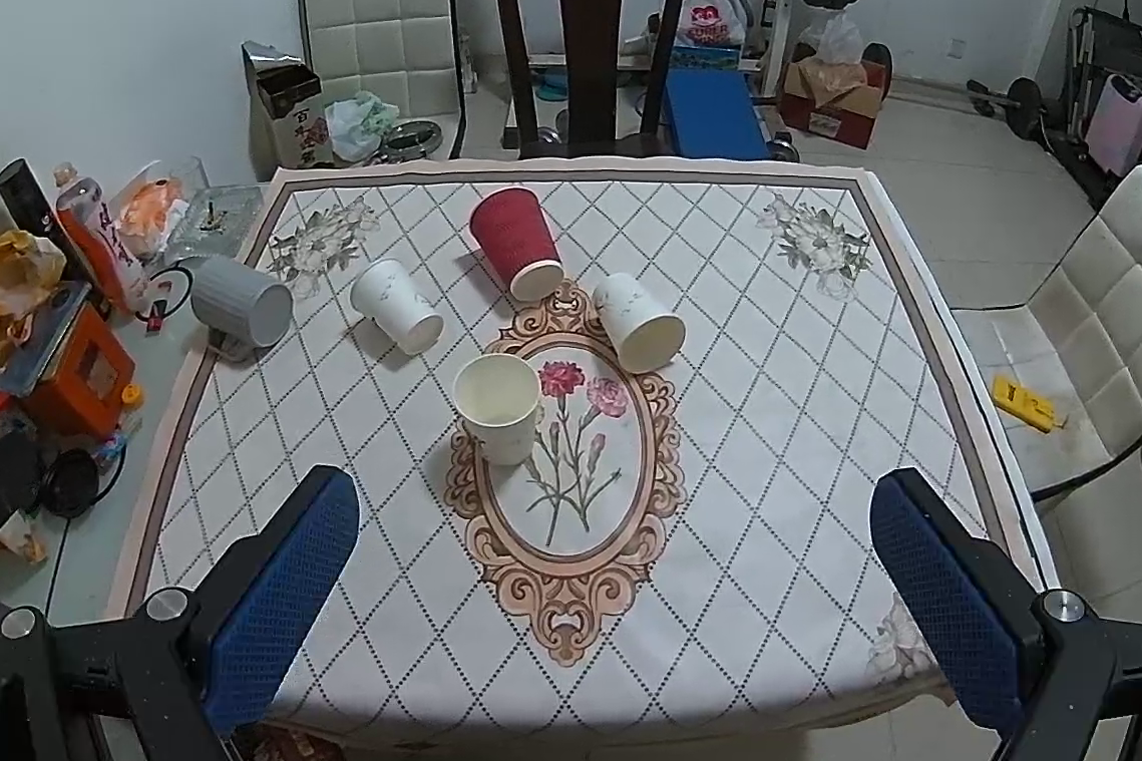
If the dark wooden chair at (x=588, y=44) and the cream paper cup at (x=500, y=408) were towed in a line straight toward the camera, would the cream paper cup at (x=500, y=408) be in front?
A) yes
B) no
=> A
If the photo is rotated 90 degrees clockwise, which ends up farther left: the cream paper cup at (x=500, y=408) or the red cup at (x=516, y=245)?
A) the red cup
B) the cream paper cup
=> B
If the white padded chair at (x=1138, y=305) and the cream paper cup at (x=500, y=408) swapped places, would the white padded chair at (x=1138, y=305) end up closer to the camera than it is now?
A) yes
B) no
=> A
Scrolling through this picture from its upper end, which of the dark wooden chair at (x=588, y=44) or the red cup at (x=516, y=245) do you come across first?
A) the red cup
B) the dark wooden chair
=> B
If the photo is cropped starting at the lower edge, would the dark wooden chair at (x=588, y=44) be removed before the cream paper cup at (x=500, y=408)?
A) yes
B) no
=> B
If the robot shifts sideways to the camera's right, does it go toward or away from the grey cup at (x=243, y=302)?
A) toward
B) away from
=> B
